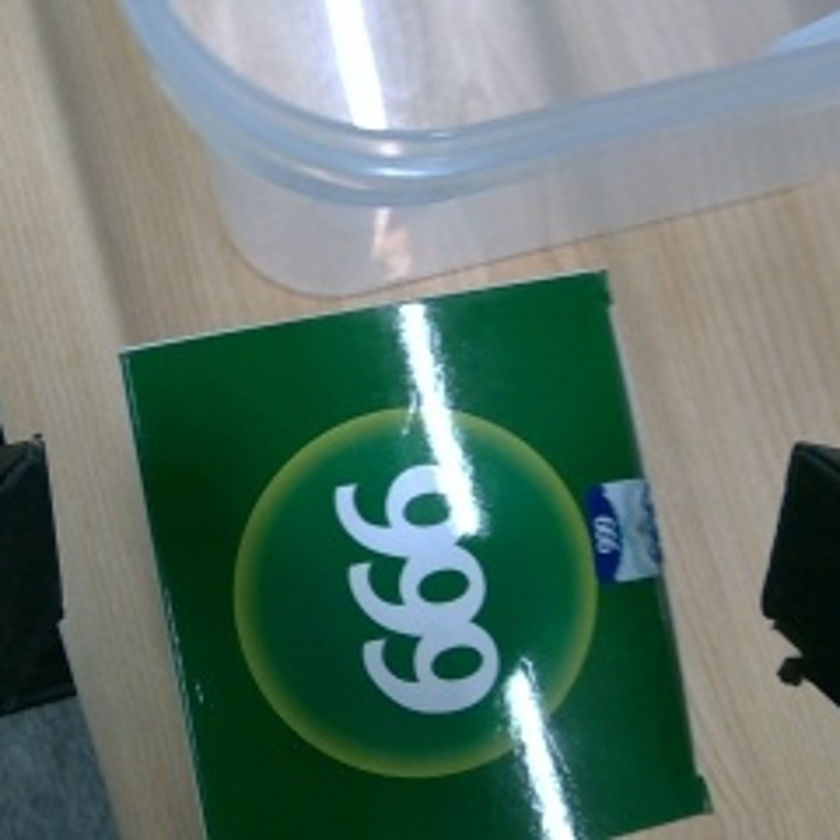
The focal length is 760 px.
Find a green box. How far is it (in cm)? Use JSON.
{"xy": [400, 519], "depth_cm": 11.2}
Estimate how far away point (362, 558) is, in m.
0.112
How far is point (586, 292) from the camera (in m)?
0.117
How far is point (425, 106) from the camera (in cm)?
19.1
